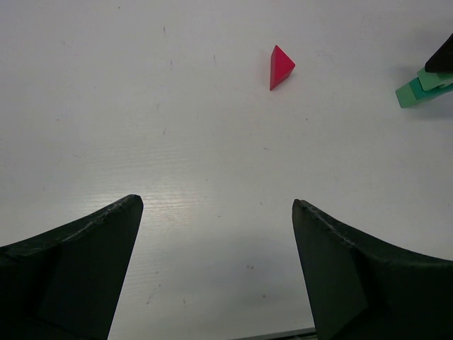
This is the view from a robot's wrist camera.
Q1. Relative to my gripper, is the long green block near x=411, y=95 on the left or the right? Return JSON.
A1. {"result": "right"}

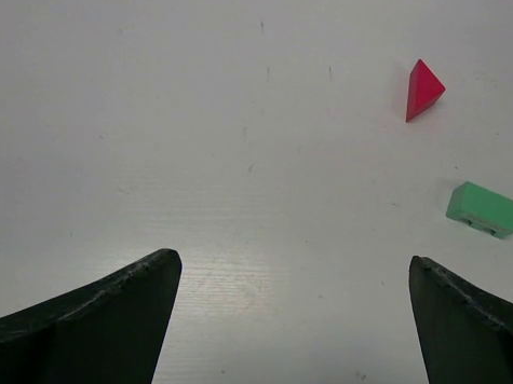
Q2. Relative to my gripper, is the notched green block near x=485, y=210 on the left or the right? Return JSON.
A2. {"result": "right"}

